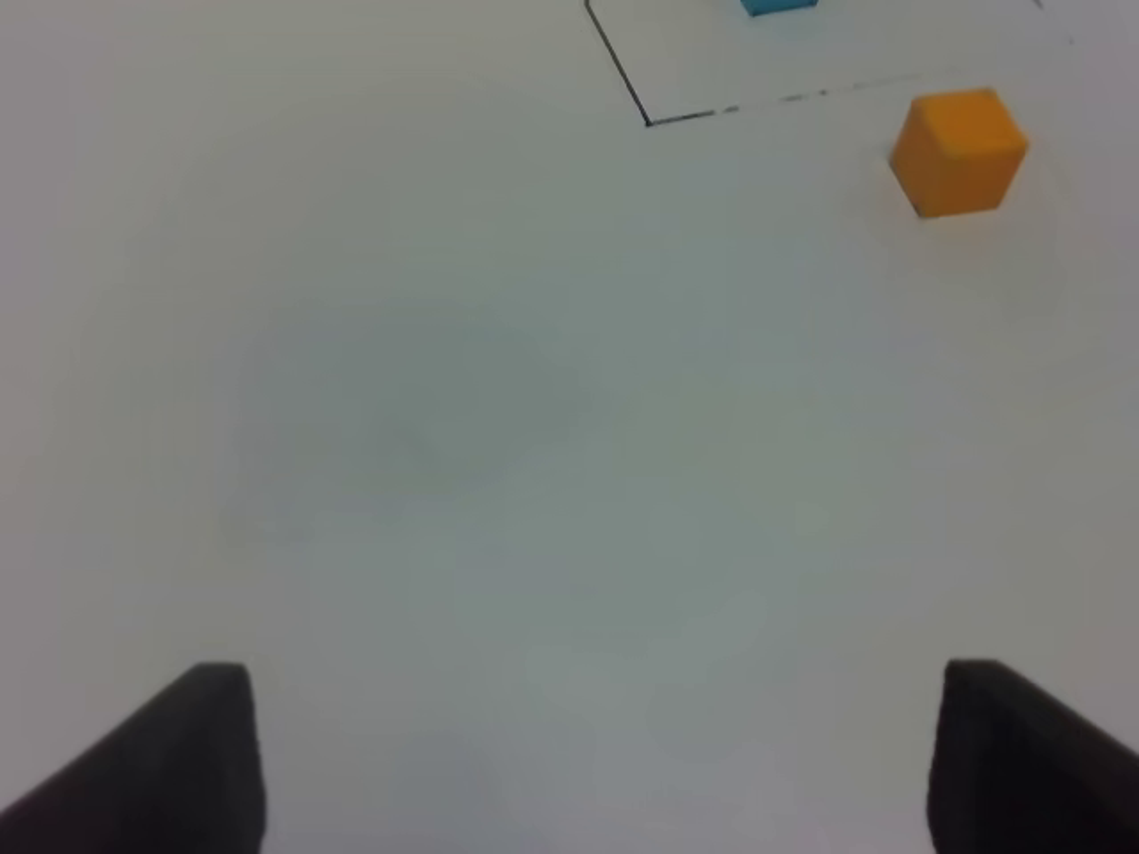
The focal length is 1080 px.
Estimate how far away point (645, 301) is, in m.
0.46
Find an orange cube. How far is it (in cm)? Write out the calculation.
Position in the image: (960, 153)
Opposite edges: (890, 162), (1027, 143)
Size in pixels = √((1027 − 890)² + (162 − 143)²) = 138 px
Physical size ≈ 6.1 cm
Distance from the camera = focal length × physical size / size in pixels = 1080 × 6.1 / 138 = 47.7 cm
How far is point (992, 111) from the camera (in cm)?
48.7
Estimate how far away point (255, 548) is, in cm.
38.6
